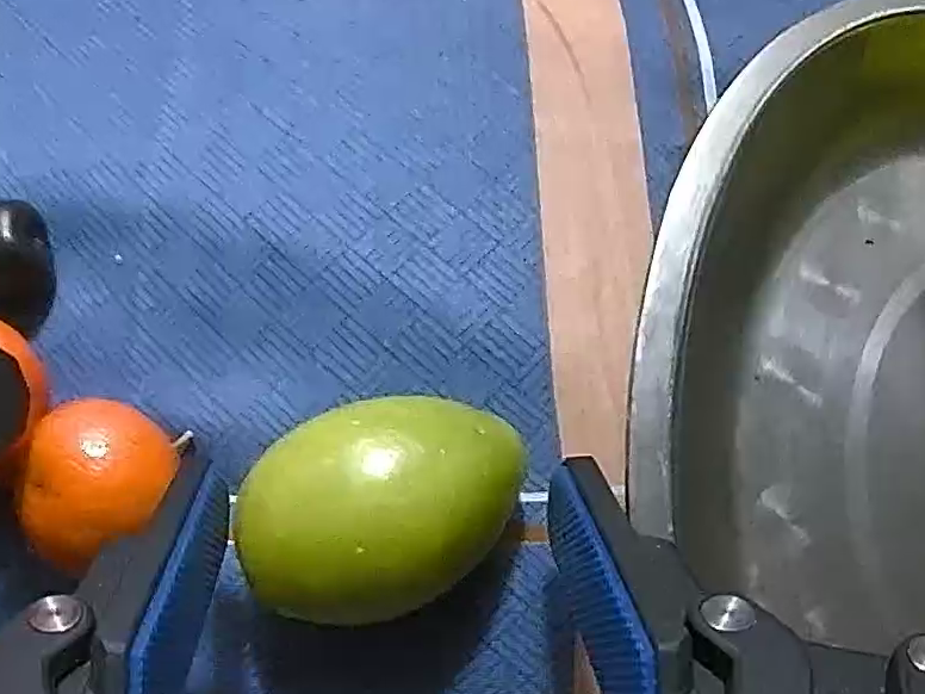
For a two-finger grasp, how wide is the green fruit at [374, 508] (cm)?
5.3 cm
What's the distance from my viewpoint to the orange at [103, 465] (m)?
0.125 m
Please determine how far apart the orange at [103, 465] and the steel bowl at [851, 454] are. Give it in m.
0.159 m
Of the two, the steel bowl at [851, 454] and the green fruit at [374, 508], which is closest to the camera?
the green fruit
